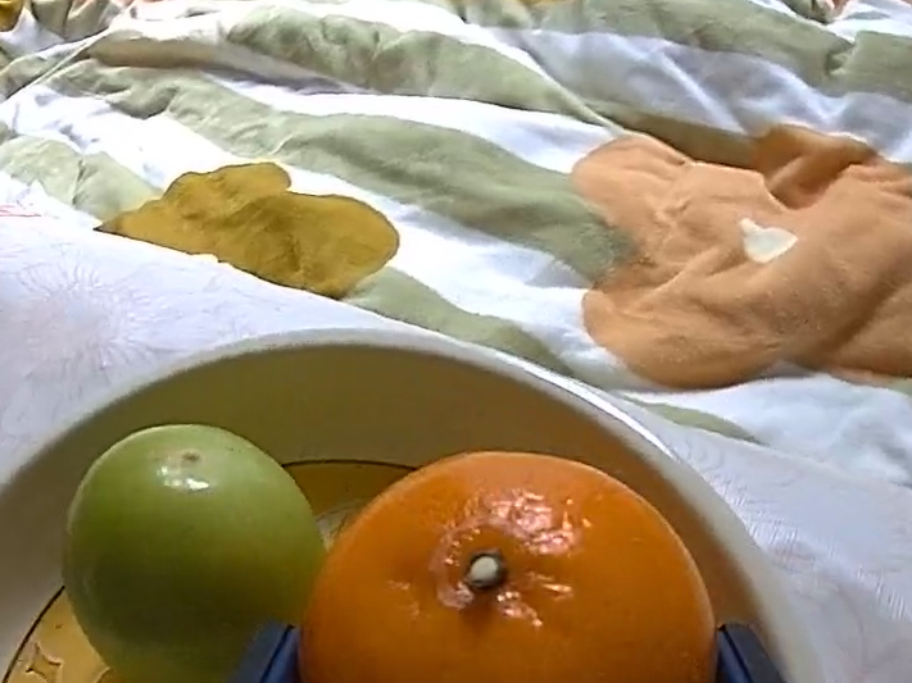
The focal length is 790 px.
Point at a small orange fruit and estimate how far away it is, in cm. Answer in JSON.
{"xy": [511, 624], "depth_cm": 9.4}
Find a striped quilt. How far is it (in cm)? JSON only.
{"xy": [895, 201], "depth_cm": 45.1}
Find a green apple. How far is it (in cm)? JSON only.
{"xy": [190, 532], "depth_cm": 12.2}
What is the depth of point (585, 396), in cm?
15.3
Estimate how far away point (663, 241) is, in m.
0.47
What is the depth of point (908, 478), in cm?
36.8
